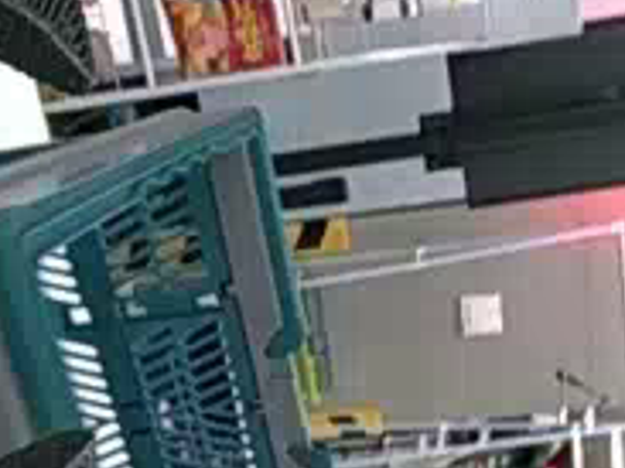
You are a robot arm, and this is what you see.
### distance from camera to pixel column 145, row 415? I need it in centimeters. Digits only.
57.4

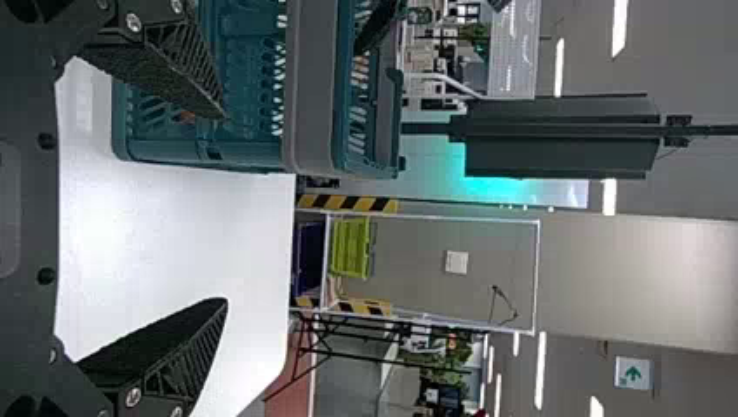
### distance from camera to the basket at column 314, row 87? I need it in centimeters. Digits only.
33.4

